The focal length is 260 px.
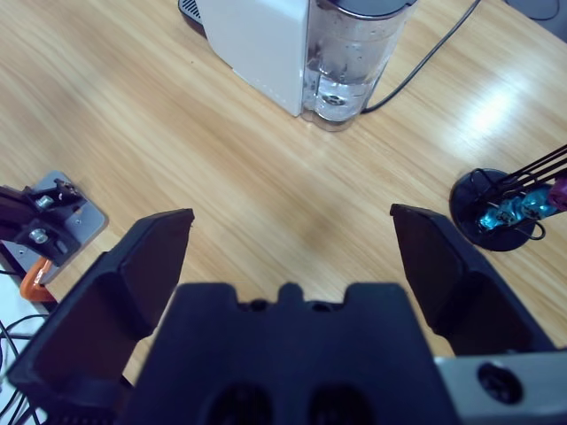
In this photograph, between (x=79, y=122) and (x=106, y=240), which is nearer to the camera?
(x=106, y=240)

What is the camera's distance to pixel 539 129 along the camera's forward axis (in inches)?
14.74

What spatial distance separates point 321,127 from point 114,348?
35.0cm

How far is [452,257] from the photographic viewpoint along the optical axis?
8.1 centimetres

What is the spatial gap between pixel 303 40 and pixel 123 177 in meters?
0.280

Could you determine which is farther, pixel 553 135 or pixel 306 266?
pixel 553 135

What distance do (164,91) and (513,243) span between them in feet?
1.694

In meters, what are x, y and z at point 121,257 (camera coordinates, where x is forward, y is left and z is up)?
(0.079, 0.051, -0.010)

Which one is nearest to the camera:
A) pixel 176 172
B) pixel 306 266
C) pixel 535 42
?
pixel 306 266

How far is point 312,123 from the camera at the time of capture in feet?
1.225

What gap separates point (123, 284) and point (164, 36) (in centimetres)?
47.8

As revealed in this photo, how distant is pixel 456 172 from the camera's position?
1.174ft

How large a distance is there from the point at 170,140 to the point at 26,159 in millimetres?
204

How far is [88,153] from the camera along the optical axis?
14.13 inches

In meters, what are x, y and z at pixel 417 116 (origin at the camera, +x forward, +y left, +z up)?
(0.378, -0.183, 0.155)

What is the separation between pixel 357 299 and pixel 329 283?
271 mm

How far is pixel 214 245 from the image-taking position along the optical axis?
331 mm

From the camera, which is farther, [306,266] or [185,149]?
[185,149]

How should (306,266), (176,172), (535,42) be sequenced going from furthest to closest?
(535,42) > (176,172) > (306,266)

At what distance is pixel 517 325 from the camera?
6.3 cm

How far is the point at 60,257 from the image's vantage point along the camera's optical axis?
0.312 m

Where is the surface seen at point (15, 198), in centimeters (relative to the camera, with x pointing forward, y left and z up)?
(27.2, 29.4, 2.7)

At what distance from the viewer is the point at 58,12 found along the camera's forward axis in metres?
0.420
